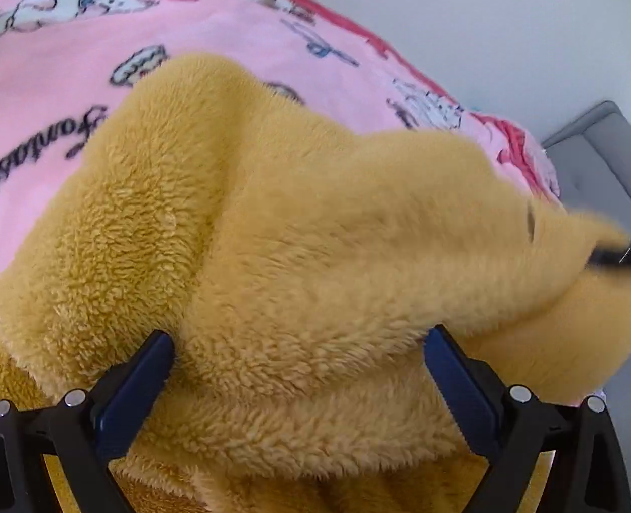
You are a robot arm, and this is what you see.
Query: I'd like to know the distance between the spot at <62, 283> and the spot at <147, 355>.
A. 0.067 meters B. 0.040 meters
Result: B
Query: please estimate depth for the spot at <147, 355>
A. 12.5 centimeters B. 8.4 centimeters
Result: B
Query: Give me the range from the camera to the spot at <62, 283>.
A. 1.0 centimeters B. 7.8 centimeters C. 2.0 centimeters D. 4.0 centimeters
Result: B
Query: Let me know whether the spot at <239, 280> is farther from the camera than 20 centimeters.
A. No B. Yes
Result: A
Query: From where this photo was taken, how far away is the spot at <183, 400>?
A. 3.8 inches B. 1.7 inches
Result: A
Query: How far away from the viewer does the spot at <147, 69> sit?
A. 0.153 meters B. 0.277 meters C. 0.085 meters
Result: B
